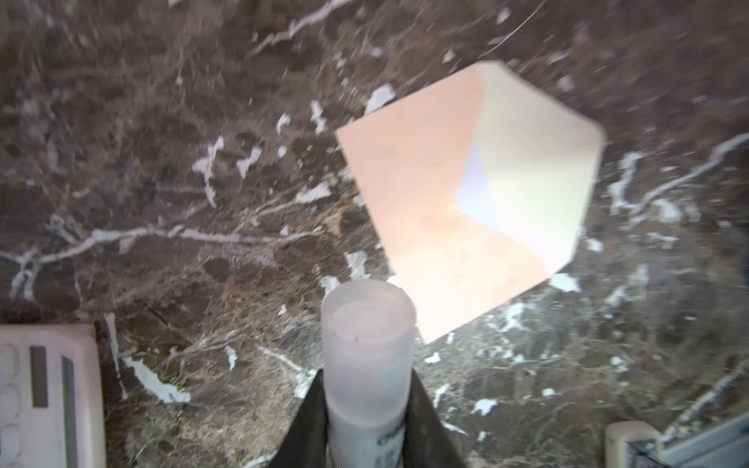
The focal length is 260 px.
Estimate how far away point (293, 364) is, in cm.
18.7
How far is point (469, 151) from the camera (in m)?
0.195
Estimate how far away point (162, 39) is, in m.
0.171
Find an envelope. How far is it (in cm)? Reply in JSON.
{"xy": [474, 161], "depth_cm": 19.5}
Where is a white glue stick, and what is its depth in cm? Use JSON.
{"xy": [380, 394], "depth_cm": 6.6}
